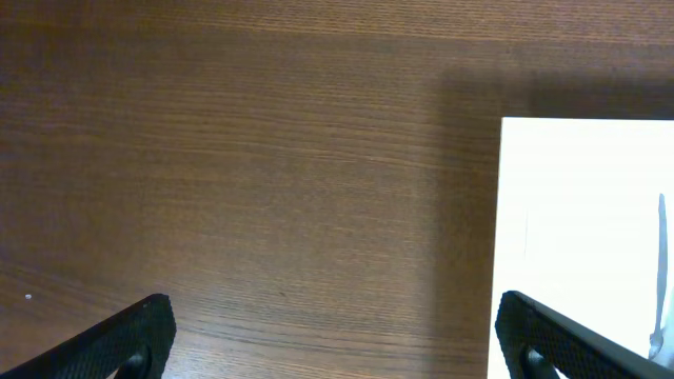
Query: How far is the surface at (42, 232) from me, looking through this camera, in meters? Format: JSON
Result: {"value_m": 0.316}
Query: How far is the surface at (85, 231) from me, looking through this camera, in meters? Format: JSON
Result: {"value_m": 0.311}
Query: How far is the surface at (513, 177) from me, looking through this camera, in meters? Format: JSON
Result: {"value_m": 0.224}
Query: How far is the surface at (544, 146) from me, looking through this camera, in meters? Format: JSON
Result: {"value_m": 0.220}
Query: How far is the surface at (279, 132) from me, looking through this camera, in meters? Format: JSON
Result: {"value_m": 0.287}
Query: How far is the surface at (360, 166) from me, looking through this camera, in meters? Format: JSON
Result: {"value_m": 0.280}
